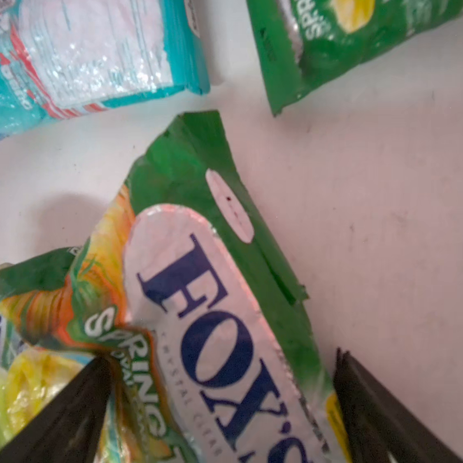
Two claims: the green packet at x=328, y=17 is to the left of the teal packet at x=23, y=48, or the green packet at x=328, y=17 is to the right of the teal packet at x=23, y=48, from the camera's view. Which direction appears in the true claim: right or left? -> Right
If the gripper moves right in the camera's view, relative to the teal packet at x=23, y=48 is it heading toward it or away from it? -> Away from it
